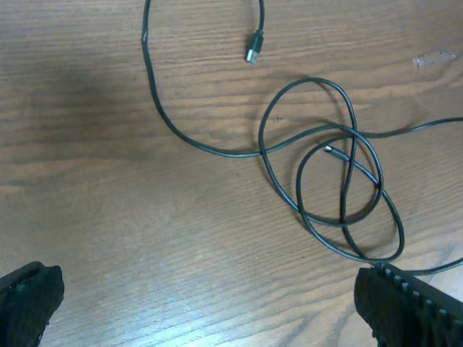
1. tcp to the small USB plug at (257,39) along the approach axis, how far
About 306 mm
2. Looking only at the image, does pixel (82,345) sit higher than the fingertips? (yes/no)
No
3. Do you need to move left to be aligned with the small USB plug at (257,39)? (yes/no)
No
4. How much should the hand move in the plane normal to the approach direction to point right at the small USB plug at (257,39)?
Right 49 mm / up 41 mm
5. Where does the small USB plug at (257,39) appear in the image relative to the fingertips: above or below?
Above
